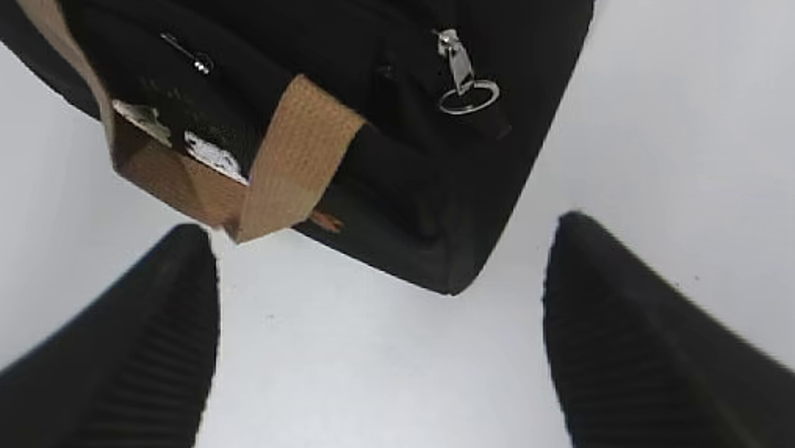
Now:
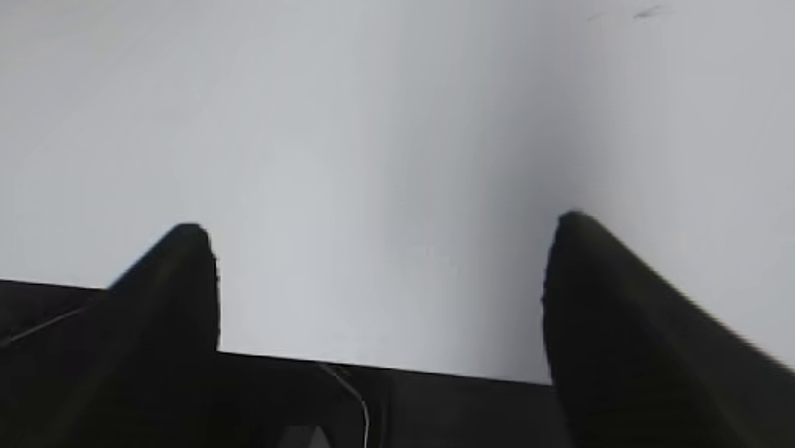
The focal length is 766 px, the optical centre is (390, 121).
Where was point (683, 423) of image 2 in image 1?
on the gripper
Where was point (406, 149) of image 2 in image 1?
out of view
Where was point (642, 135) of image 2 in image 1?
out of view
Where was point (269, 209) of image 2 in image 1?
out of view
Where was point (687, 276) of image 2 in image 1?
out of view
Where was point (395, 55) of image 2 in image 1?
out of view
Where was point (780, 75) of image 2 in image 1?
out of view
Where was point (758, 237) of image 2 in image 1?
out of view
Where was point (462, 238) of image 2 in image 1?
out of view
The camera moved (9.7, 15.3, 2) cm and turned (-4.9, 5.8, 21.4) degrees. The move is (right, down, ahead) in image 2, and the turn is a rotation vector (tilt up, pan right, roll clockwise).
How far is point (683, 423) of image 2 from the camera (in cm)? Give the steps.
Same point in image 1: it moves with the camera, so can't triangulate
Estimated depth ≈ 7.5 cm
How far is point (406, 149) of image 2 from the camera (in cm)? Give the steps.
Same point in image 1: out of view, so can't triangulate
Estimated depth ≈ 38.3 cm
